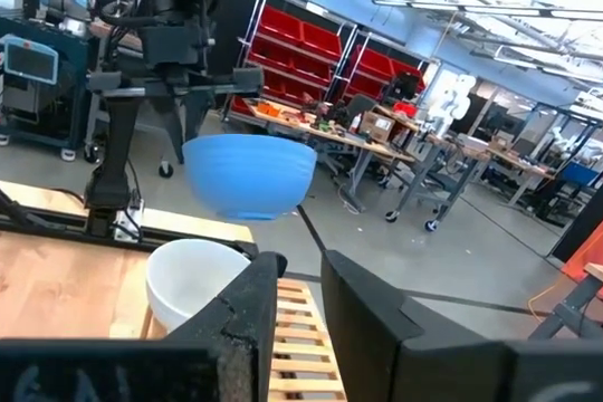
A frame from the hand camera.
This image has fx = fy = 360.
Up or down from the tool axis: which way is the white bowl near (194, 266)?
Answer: Down.
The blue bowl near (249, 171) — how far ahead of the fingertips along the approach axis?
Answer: 23.3 centimetres.
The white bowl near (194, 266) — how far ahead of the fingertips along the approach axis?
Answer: 32.9 centimetres.
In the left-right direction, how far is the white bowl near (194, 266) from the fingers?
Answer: 10.1 centimetres to the left.
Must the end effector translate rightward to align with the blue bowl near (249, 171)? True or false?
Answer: False.
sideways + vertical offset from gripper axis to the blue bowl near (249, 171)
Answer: 2.2 centimetres to the left; 3.7 centimetres down.
